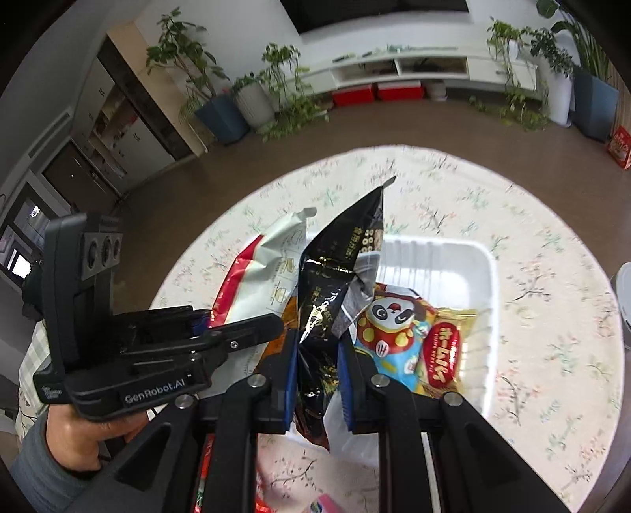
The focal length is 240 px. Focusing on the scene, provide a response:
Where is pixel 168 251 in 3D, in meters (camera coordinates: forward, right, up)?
(1.530, -1.088, 0.166)

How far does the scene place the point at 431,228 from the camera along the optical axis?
0.238 meters

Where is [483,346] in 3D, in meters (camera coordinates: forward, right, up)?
(0.142, 0.124, -0.054)

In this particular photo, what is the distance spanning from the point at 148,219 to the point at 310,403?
2.773 meters

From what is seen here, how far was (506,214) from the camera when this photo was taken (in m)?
0.207

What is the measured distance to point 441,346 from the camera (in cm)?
14.8

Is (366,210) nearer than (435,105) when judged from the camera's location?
Yes

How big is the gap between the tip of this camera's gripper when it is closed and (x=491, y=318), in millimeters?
131

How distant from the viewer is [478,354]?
5.70 inches

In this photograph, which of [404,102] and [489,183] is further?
[404,102]

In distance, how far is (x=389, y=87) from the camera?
4.456 feet

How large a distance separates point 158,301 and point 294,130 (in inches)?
70.41

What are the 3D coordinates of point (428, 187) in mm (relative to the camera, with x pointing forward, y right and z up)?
(267, 141, 109)

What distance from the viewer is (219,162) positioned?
196.1cm

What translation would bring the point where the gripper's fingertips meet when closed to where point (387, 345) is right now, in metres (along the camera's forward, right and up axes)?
(0.024, 0.047, -0.012)

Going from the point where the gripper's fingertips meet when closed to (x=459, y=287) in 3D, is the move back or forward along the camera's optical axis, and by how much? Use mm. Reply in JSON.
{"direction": "forward", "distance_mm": 65}

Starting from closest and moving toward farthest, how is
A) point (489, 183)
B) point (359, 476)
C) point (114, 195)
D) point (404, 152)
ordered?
1. point (359, 476)
2. point (489, 183)
3. point (404, 152)
4. point (114, 195)

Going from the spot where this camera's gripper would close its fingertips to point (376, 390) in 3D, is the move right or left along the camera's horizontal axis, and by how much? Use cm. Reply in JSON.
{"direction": "right", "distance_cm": 1.8}

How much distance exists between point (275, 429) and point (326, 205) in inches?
11.42

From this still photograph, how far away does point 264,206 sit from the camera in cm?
37.1

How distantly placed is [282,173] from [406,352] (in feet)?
4.678

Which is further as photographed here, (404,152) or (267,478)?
(404,152)

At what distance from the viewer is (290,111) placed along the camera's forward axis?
1681 millimetres

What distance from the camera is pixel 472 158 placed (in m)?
0.906

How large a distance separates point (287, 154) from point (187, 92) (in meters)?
1.711

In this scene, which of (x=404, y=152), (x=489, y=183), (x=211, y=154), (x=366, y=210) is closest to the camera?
(x=366, y=210)

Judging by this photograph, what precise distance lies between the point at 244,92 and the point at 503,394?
227.4 cm
